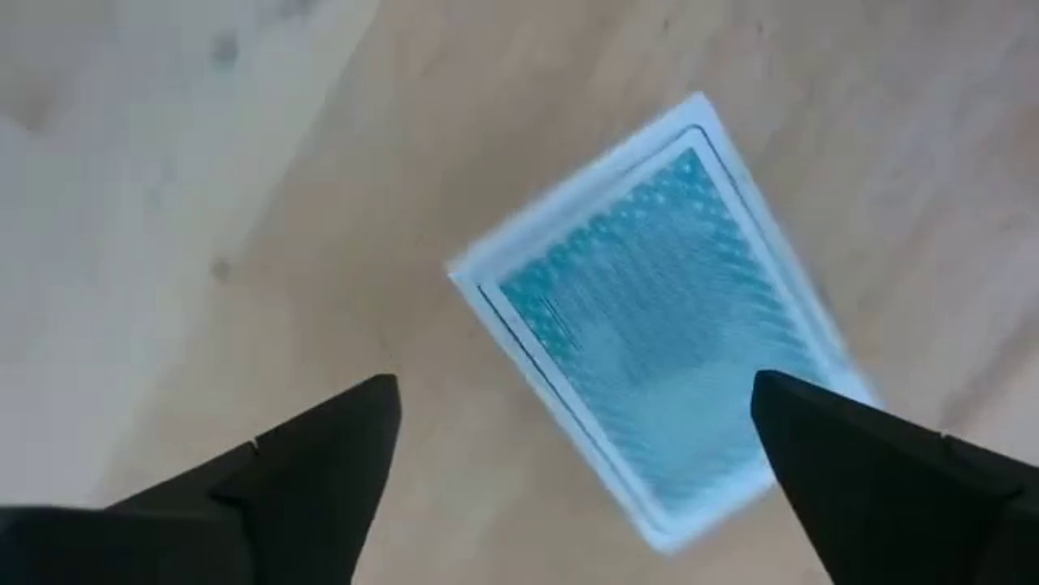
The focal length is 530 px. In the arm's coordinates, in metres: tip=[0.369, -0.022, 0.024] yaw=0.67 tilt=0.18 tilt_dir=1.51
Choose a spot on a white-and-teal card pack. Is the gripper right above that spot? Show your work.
White-and-teal card pack: at (659, 317)
Spot straight below the gripper: (556, 360)
Offset right in the image: about 0.026 m
Offset up in the image: about 0.010 m
Image right, in the arm's axes = (cos(yaw), sin(yaw)) = (cos(0.67), sin(0.67)) = (0.784, 0.621)
Image up, in the arm's axes = (-sin(yaw), cos(yaw)) = (-0.621, 0.784)
Move = offset right * image right + offset up * image up = 0.026 * (0.784, 0.621) + 0.010 * (-0.621, 0.784) = (0.014, 0.024) m
New position = tip + move = (0.369, -0.022) + (0.014, 0.024) = (0.383, 0.002) m
Length of the move = sqrt(0.014^2 + 0.024^2) = 0.028 m
Lined up (within 0.02 m)? 0.028 >= 0.02, so no
